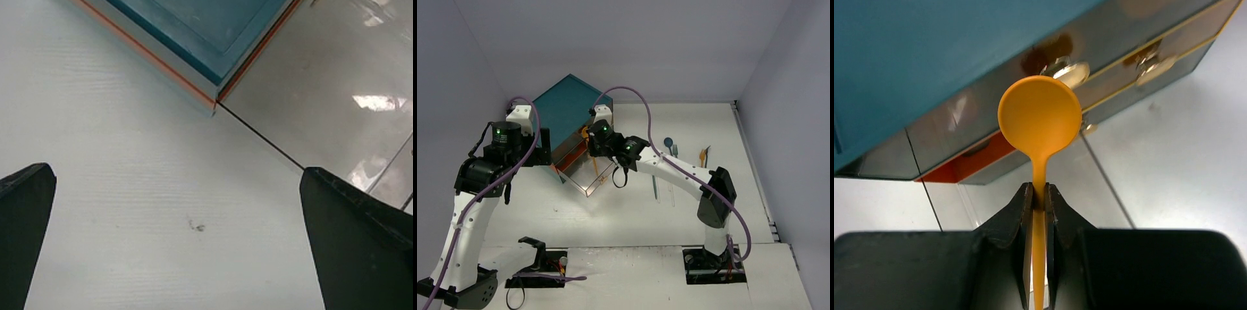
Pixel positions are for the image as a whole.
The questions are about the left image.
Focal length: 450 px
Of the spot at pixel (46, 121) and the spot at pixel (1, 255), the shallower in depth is the spot at pixel (1, 255).
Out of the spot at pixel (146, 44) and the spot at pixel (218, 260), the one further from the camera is the spot at pixel (218, 260).
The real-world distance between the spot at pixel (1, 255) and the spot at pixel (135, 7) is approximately 0.152m.
